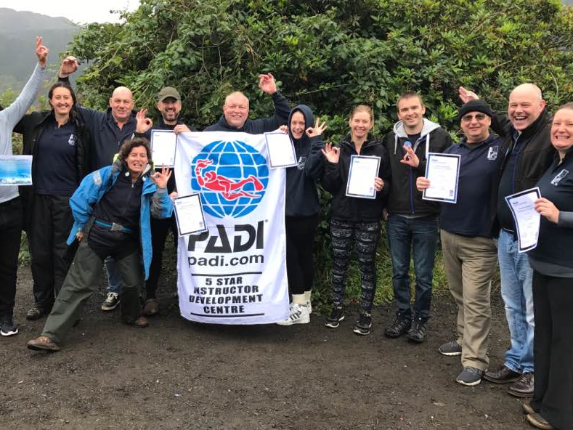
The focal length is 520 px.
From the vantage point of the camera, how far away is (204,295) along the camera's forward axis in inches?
191

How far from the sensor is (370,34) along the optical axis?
739 centimetres

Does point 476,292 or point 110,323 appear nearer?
point 476,292

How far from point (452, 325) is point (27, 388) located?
13.0 ft

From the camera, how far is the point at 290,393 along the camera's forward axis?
3.94 meters

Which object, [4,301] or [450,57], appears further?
[450,57]

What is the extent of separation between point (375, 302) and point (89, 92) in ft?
15.2

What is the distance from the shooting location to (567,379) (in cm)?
338

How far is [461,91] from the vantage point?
4578mm

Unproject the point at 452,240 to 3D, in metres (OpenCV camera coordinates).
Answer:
(1.36, 0.20, 4.33)

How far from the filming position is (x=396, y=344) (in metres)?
4.90

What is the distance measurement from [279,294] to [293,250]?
474 mm

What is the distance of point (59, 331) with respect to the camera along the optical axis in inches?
177

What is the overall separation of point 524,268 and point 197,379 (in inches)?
102

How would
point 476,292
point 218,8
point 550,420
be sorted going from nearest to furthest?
point 550,420
point 476,292
point 218,8

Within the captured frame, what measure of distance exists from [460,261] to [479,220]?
1.44 ft

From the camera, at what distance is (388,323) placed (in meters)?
5.44

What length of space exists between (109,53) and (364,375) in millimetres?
5543

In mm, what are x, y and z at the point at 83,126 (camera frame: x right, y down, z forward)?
(-1984, -871, 5082)

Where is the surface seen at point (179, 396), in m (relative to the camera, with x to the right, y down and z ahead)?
(-0.78, 1.32, 3.83)

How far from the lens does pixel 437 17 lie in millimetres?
7452

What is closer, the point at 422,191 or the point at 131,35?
the point at 422,191

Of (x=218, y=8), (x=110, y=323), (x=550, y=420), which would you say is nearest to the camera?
(x=550, y=420)
